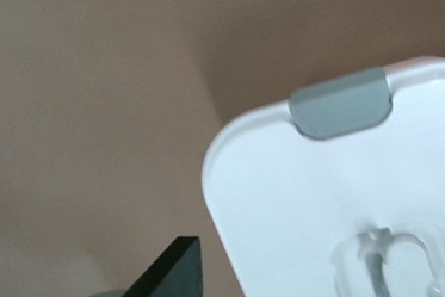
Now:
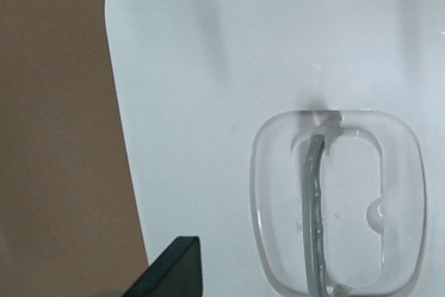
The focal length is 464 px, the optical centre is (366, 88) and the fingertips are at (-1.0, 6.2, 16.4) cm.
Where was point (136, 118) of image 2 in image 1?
[244, 262]
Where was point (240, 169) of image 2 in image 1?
[326, 281]
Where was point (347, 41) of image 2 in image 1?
[378, 180]
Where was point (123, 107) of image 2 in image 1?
[232, 259]
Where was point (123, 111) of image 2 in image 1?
[233, 262]
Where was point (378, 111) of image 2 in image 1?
[415, 221]
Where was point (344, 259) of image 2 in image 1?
out of view
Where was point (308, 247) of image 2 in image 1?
out of view
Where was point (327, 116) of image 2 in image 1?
[379, 233]
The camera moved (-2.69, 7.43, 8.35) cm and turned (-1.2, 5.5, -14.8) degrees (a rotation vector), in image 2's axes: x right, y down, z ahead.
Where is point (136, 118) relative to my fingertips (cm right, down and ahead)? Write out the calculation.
Match in image 1: (244, 262)
Lens distortion: small
Without the rotation = (244, 262) rotated by (1.2, -5.5, 14.8) degrees = (156, 213)
Parallax in y = 213 - 118 = 95 px
Pixels from centre = 213 - 88 = 125 px
Depth = (focal length × move down - pixels from centre × move ahead) / parallax = (464 × 7.43 - 125 × 8.35) / 95 = (3447.52 - 1043.75) / 95 = 2403.77 / 95 = 25.3 cm
Right of the camera = (x - centre x) × depth / focal length = (136 - 366) × 25.3 / 464 = -12.5 cm
Down from the camera = (y - centre y) × depth / focal length = (118 - 88) × 25.3 / 464 = 1.6 cm
From the fingertips = (right, down, depth) - fingertips = (-12.5, 1.6, 25.3) - (-1.0, 6.2, 16.4) = (-11.5, -4.6, 8.9) cm
If I closed now, would that point be between the fingertips? no
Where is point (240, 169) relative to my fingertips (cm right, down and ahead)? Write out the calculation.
Match in image 1: (326, 281)
Lens distortion: small
Without the rotation = (326, 281) rotated by (1.2, -5.5, 14.8) degrees = (234, 251)
Parallax in y = 251 - 169 = 82 px
Pixels from centre = 251 - 88 = 163 px
Depth = (focal length × move down - pixels from centre × move ahead) / parallax = (464 × 7.43 - 163 × 8.35) / 82 = (3447.52 - 1361.05) / 82 = 2086.47 / 82 = 25.4 cm
Right of the camera = (x - centre x) × depth / focal length = (240 - 366) × 25.4 / 464 = -6.9 cm
Down from the camera = (y - centre y) × depth / focal length = (169 - 88) × 25.4 / 464 = 4.4 cm
From the fingertips = (right, down, depth) - fingertips = (-6.9, 4.4, 25.4) - (-1.0, 6.2, 16.4) = (-5.9, -1.8, 9.0) cm
If I closed now, would that point be between the fingertips? no
